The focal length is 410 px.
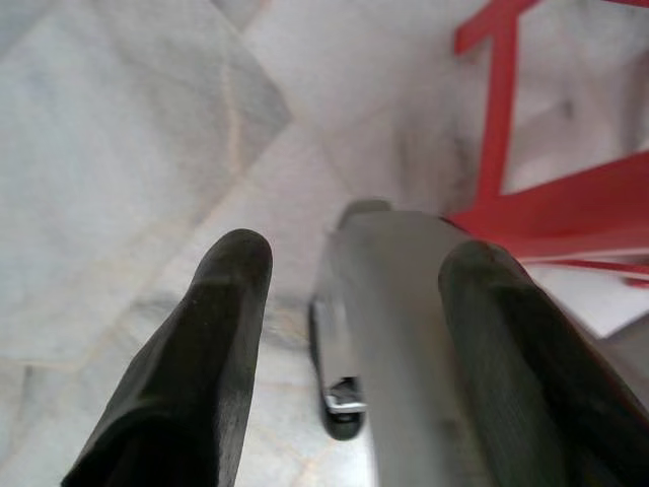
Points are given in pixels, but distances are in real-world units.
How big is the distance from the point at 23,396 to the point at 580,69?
2.927 ft

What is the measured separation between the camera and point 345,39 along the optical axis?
566 mm

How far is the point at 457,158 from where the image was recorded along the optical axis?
0.578 m

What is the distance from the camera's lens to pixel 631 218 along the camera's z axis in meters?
0.275

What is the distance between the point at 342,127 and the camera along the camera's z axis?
566mm

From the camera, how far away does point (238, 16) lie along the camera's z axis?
55.6 cm

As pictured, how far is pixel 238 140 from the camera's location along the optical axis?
0.556 m

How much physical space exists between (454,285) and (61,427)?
25.07 inches

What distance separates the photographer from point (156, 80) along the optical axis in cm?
54.9

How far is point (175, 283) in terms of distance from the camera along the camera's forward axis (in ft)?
1.817

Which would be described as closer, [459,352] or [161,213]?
[459,352]

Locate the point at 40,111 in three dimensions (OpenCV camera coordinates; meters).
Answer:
(-0.376, -0.174, 0.538)

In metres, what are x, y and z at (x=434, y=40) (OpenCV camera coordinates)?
(0.150, -0.285, 0.574)

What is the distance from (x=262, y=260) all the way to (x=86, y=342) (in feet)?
1.840

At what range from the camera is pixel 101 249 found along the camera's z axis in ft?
1.792

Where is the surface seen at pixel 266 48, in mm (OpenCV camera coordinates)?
(-83, -266, 558)

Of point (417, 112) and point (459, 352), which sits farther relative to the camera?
point (417, 112)

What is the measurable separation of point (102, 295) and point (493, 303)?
0.578 m

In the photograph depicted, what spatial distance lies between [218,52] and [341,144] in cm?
20.6

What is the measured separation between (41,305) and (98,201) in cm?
15.7

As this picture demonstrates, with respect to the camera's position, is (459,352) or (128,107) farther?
(128,107)
